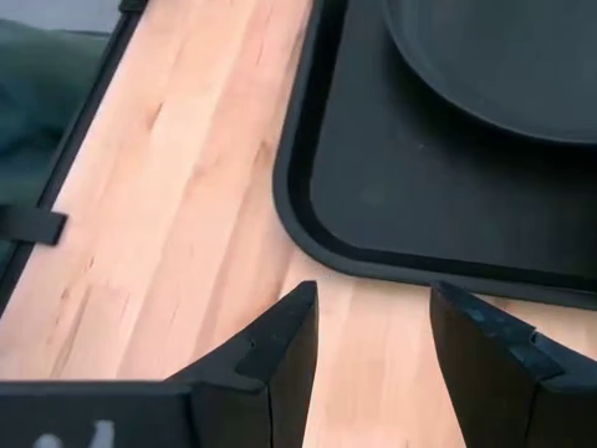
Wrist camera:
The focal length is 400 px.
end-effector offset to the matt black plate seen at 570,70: 0.148 m right, 0.061 m up, 0.202 m forward.
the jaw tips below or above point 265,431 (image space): Above.
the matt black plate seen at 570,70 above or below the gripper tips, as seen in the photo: Above.
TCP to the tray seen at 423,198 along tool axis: 0.160 m.
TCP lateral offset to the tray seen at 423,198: 0.043 m right.
